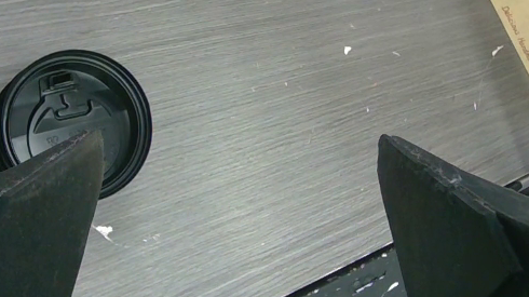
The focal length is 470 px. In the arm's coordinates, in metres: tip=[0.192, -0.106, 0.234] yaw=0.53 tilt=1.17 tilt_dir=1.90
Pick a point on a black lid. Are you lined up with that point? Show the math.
Black lid: pixel (73, 93)
Going straight down, the gripper lands at: (129, 171)
Error right in the picture ≈ -0.036 m
Error up in the picture ≈ 0.047 m
Picture right, in the arm's axes = (cos(yaw), sin(yaw)) = (cos(0.53), sin(0.53)) = (0.863, 0.506)
Picture up, in the arm's axes = (-sin(yaw), cos(yaw)) = (-0.506, 0.863)
Move = error right × picture right + error up × picture up = -0.036 × (0.863, 0.506) + 0.047 × (-0.506, 0.863) = (-0.055, 0.022) m
Target = tip + move = (0.192, -0.106) + (-0.055, 0.022) = (0.137, -0.084) m
Length of the move = √((-0.055)² + 0.022²) = 0.059 m
Lined up (within 0.02 m)? 0.059 ≥ 0.02, so no
